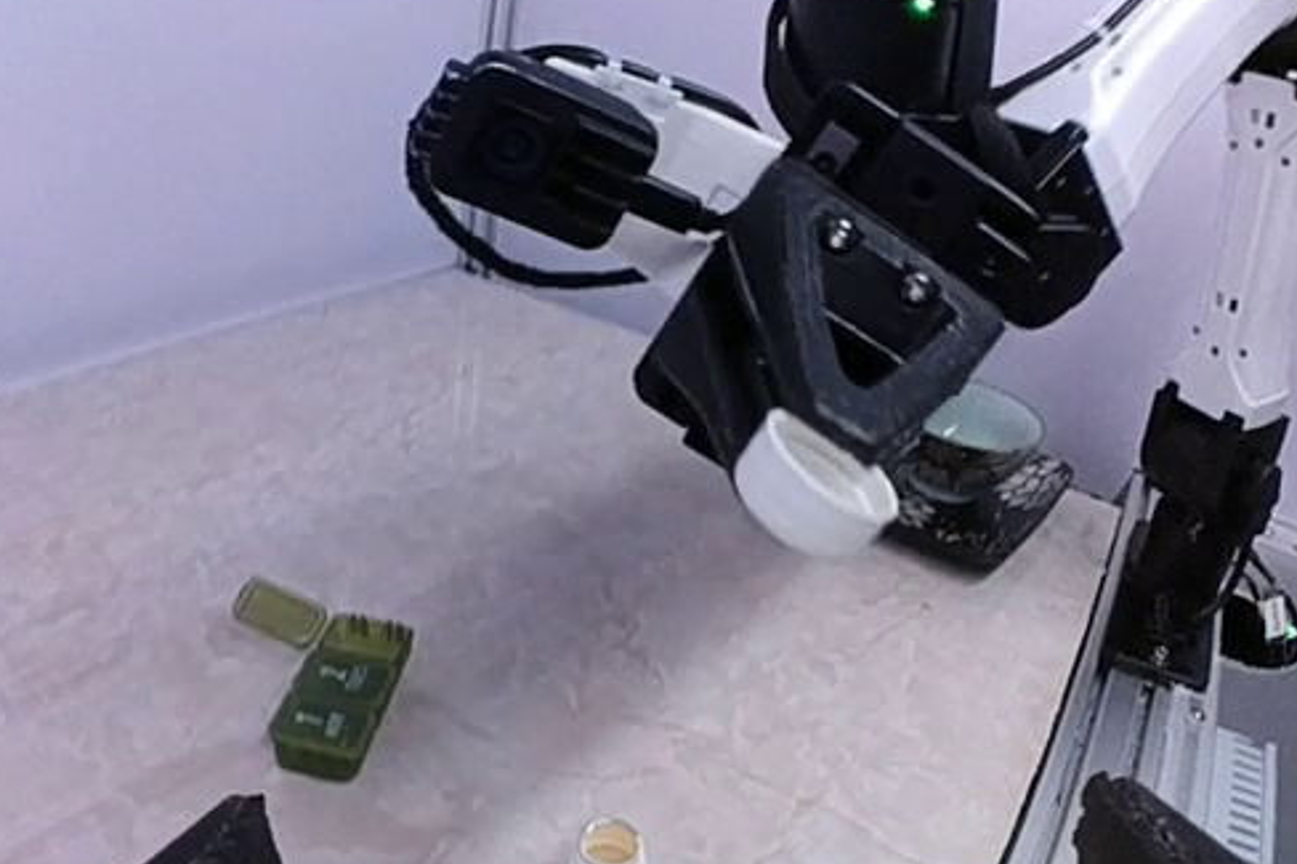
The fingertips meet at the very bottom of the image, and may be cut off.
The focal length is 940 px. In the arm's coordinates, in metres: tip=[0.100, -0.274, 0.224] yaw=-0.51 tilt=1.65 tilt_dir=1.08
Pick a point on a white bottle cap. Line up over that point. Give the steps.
White bottle cap: pixel (827, 503)
Spot straight below the gripper: below the image
Error right in the image ≈ 0.022 m
Error up in the image ≈ 0.061 m
Image right, in the arm's axes = (cos(yaw), sin(yaw)) = (cos(-0.51), sin(-0.51)) = (0.873, -0.488)
Image up, in the arm's axes = (-sin(yaw), cos(yaw)) = (0.488, 0.873)
Move = error right · image right + error up · image up = 0.022 · (0.873, -0.488) + 0.061 · (0.488, 0.873) = (0.049, 0.043) m
New position = tip + move = (0.100, -0.274) + (0.049, 0.043) = (0.149, -0.231) m
Length of the move = √(0.049² + 0.043²) = 0.065 m
Lined up already (within 0.02 m)? 0.065 ≥ 0.02, so no
